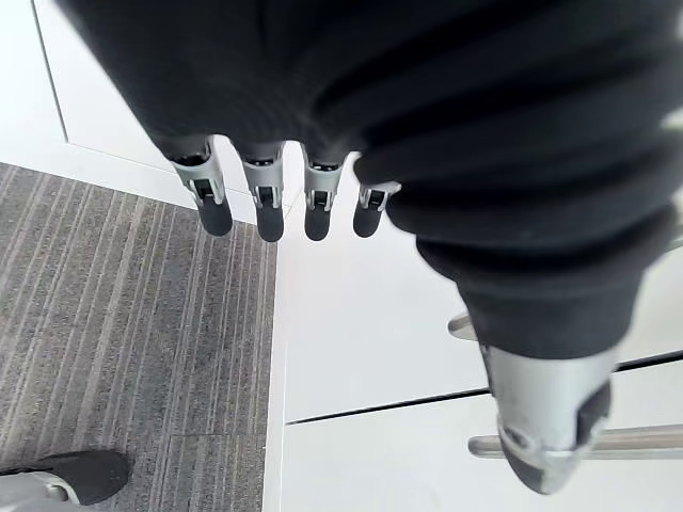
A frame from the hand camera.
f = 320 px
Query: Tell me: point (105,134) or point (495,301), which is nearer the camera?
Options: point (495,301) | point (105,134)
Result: point (495,301)
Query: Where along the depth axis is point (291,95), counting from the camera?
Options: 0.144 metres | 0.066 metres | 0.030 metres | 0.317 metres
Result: 0.066 metres
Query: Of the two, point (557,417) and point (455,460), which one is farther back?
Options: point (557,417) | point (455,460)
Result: point (455,460)
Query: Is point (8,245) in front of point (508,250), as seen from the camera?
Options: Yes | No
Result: No
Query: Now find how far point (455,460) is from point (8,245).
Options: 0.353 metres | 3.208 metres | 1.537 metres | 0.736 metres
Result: 0.736 metres
